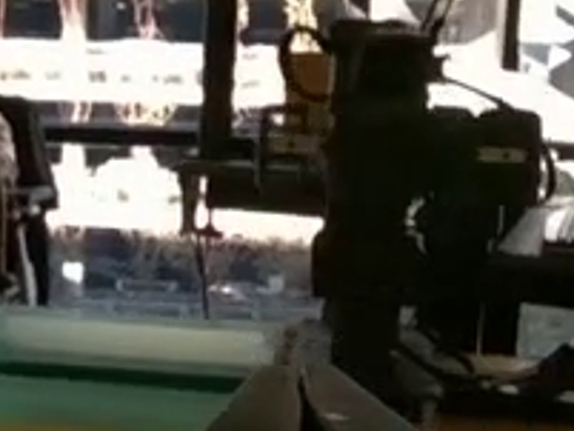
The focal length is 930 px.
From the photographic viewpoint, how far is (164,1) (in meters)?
3.22

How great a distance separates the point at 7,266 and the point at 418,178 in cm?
199.1

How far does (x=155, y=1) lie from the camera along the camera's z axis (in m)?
3.22

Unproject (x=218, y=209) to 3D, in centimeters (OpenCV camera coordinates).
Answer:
(-9.2, -0.7, 121.0)

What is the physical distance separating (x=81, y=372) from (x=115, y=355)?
0.109 feet

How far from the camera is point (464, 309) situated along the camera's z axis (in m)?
1.12

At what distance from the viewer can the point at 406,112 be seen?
0.62 m

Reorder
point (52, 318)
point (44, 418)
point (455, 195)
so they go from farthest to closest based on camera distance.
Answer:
1. point (52, 318)
2. point (455, 195)
3. point (44, 418)

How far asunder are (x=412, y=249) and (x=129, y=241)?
105.04 inches

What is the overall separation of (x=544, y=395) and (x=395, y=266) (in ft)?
0.54

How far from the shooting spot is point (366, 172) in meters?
0.62

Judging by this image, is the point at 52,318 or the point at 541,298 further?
the point at 541,298

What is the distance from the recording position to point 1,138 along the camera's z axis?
7.935ft

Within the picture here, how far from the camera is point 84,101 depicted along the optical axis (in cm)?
328.1

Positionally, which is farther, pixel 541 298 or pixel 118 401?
pixel 541 298

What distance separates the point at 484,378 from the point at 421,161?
257mm

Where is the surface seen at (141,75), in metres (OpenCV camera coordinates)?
(-0.519, -0.491, 3.257)

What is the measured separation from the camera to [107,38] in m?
3.24

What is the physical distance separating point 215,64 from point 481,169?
70.2cm

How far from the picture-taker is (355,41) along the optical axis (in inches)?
26.49

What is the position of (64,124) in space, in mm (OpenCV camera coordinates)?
(-806, -327, 3295)

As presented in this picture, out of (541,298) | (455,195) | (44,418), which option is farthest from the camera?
(541,298)
